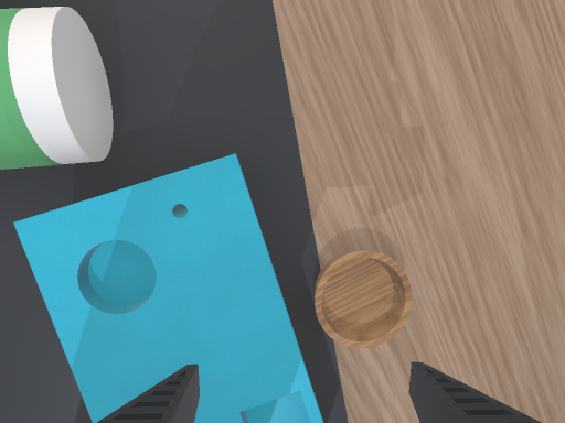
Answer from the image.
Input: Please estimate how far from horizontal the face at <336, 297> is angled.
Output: 0 degrees
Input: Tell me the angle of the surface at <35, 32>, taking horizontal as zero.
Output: 25 degrees
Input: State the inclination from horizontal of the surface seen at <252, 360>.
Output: 0 degrees
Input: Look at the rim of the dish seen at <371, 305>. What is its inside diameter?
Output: 4.7 cm
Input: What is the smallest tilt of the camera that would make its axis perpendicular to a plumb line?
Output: 82 degrees
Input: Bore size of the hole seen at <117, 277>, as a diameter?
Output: 3.1 cm
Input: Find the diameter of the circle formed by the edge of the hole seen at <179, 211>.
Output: 0.6 cm
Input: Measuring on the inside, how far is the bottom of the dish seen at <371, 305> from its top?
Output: 1.2 cm
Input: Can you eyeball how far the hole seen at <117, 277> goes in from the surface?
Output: 1.1 cm
